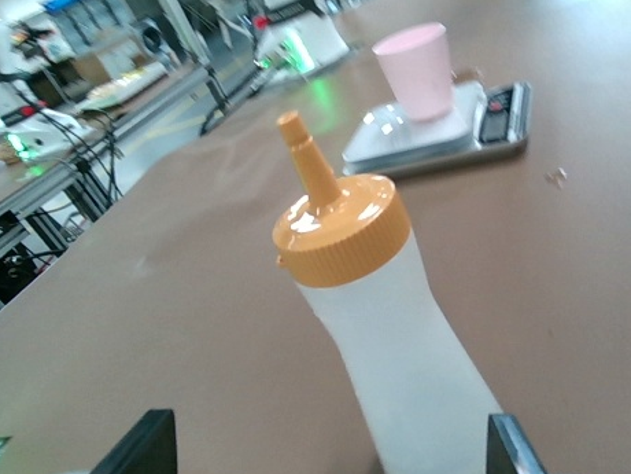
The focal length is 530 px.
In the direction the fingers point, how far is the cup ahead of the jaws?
388mm.
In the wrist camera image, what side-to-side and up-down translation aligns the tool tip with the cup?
Right by 56mm, then up by 190mm.
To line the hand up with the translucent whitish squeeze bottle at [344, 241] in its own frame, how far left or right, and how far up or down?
Right by 2mm, then up by 53mm.
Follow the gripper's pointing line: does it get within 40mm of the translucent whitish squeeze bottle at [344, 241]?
No.
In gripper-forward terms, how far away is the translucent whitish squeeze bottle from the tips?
29mm.
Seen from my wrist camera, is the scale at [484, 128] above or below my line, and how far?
Up by 119mm.
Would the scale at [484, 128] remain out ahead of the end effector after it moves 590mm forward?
No.
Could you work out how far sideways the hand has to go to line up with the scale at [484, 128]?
Right by 132mm.
